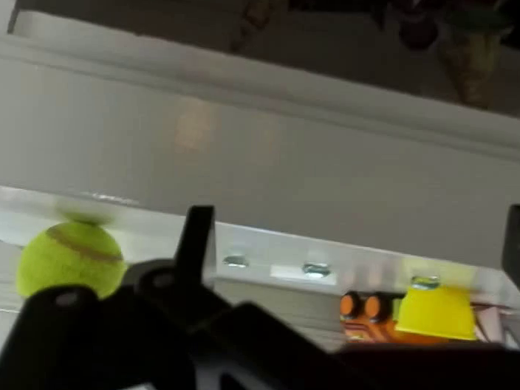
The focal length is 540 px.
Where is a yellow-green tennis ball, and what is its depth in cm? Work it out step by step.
Location: (71, 255)
Edge pixels: (20, 260), (121, 259)
Span in pixels = √((121 - 20)² + (260 - 259)²) = 101 px
True span ≈ 5.9 cm
Distance from the camera = focal length × true span / span in pixels = 540 × 5.9 / 101 = 31.5 cm
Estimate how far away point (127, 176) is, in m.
0.266
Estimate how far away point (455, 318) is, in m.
0.409
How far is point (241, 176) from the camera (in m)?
0.278
